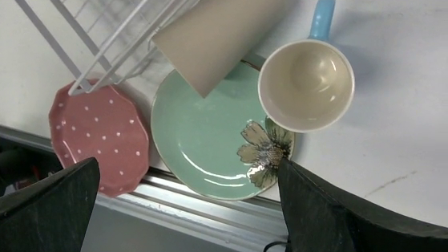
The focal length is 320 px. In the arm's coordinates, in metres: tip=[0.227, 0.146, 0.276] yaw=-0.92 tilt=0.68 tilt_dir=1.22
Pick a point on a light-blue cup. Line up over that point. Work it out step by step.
Light-blue cup: pixel (306, 85)
Going straight down, the gripper lands at: (266, 95)
Offset right in the picture ≈ 0.028 m
Offset up in the picture ≈ -0.003 m
Picture right, in the arm's axes = (cos(yaw), sin(yaw)) = (cos(-0.92), sin(-0.92)) = (0.606, -0.796)
Picture up, in the arm's axes = (-sin(yaw), cos(yaw)) = (0.796, 0.606)
Move = offset right × picture right + offset up × picture up = 0.028 × (0.606, -0.796) + (-0.003) × (0.796, 0.606) = (0.015, -0.024) m
Target = tip + move = (0.227, 0.146) + (0.015, -0.024) = (0.242, 0.122) m
Distance to move = √(0.015² + (-0.024)²) = 0.028 m
Lined up to begin with (within 0.02 m)? 0.028 ≥ 0.02, so no
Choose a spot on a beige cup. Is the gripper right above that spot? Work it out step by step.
Beige cup: pixel (208, 40)
Going straight down, the gripper lands at: (266, 95)
Offset right in the picture ≈ -0.060 m
Offset up in the picture ≈ 0.050 m
Picture right, in the arm's axes = (cos(yaw), sin(yaw)) = (cos(-0.92), sin(-0.92)) = (0.606, -0.796)
Picture up, in the arm's axes = (-sin(yaw), cos(yaw)) = (0.796, 0.606)
Move = offset right × picture right + offset up × picture up = -0.060 × (0.606, -0.796) + 0.050 × (0.796, 0.606) = (0.003, 0.078) m
Target = tip + move = (0.227, 0.146) + (0.003, 0.078) = (0.230, 0.224) m
Distance to move = √(0.003² + 0.078²) = 0.078 m
Lined up (within 0.02 m)? 0.078 ≥ 0.02, so no
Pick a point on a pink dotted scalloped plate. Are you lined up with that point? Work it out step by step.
Pink dotted scalloped plate: pixel (99, 125)
Going straight down, the gripper lands at: (266, 95)
Offset right in the picture ≈ -0.281 m
Offset up in the picture ≈ -0.089 m
Picture right, in the arm's axes = (cos(yaw), sin(yaw)) = (cos(-0.92), sin(-0.92)) = (0.606, -0.796)
Picture up, in the arm's axes = (-sin(yaw), cos(yaw)) = (0.796, 0.606)
Move = offset right × picture right + offset up × picture up = -0.281 × (0.606, -0.796) + (-0.089) × (0.796, 0.606) = (-0.241, 0.170) m
Target = tip + move = (0.227, 0.146) + (-0.241, 0.170) = (-0.014, 0.316) m
Distance to move = √((-0.241)² + 0.170²) = 0.295 m
Lined up (within 0.02 m)? 0.295 ≥ 0.02, so no
